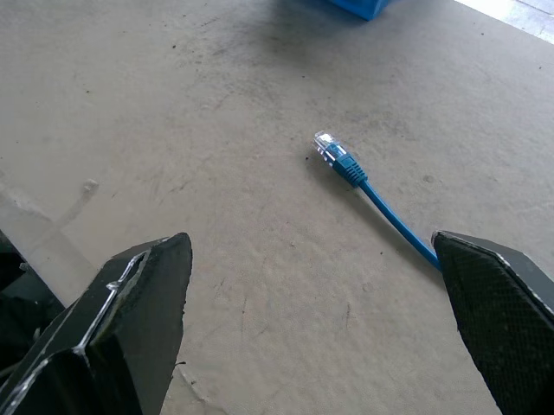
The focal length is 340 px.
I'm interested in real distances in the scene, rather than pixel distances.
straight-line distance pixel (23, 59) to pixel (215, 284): 0.226 m.
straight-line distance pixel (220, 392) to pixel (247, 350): 0.020 m.
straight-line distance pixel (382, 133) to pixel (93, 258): 0.179 m.
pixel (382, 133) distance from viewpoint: 0.209 m.
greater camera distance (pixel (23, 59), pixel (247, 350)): Pixel (23, 59).
